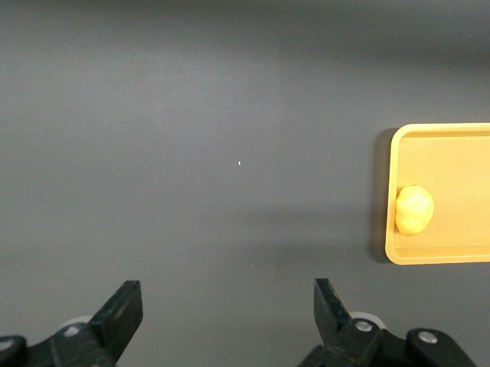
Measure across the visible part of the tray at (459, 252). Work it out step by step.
True size ~ 26.1 cm
Edge pixels: (437, 124), (437, 262)
Apparent size = 262 - 124 = 138 px
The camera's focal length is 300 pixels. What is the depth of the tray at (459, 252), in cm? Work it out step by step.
Distance from the camera = focal length * true size / apparent size = 300 * 26.1 / 138 = 56.7 cm
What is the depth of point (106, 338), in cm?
11.5
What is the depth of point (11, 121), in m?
0.522
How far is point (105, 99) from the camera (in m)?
0.522
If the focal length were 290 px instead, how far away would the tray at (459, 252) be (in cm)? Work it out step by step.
Distance from the camera = focal length * true size / apparent size = 290 * 26.1 / 138 = 54.8 cm
